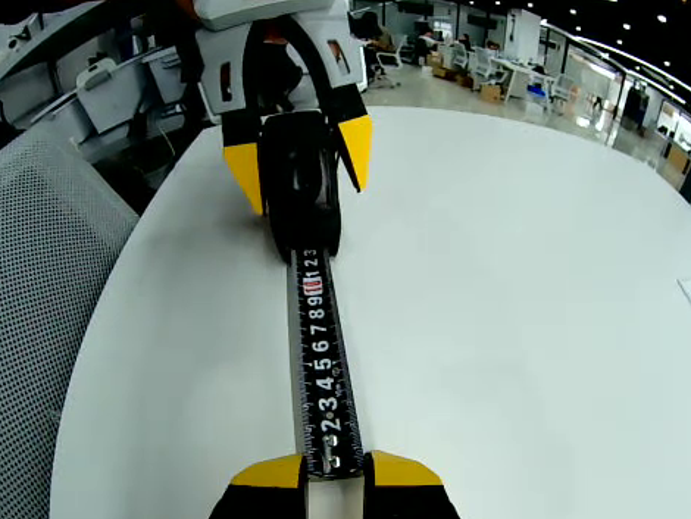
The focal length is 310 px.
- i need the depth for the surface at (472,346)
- I'd estimate 15.7 centimeters.
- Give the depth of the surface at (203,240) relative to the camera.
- Close to 23.0 centimeters.
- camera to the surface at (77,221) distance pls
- Roughly 21.0 centimeters from the viewpoint.
